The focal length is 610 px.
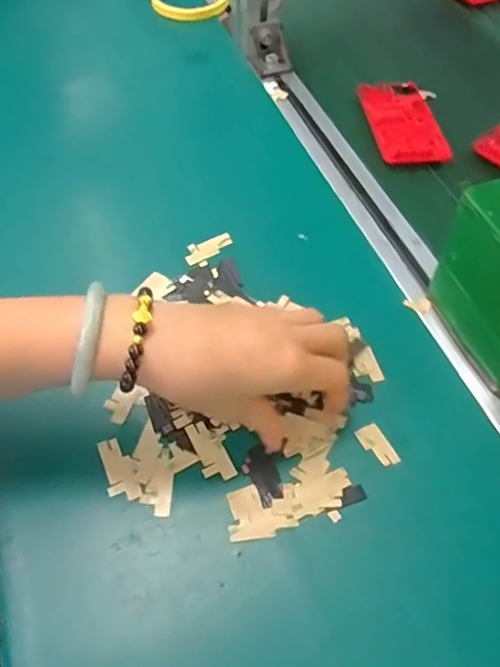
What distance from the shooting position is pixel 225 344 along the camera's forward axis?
1.060 ft

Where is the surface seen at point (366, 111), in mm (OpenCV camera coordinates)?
(109, -209, 547)

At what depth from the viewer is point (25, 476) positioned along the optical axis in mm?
389

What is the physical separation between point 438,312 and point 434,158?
0.531 ft

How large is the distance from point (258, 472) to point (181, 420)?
5.8cm

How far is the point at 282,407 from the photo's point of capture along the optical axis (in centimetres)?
39.1

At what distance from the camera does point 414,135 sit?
20.89 inches

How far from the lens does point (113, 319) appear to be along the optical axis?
0.988ft

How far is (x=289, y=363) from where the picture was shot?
333 millimetres

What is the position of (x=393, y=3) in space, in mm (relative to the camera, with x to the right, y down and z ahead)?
(351, -803, 1392)

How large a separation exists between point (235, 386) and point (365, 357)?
0.400 ft

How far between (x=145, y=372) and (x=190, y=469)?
3.84 inches

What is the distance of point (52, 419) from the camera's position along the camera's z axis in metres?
0.387

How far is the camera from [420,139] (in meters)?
0.525

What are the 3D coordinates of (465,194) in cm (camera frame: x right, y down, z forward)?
(12.8, -8.2, 35.1)

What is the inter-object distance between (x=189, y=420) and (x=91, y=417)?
0.064 m

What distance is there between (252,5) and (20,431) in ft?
1.445

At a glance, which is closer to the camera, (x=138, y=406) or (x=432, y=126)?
(x=138, y=406)

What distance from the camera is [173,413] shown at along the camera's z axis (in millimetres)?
389
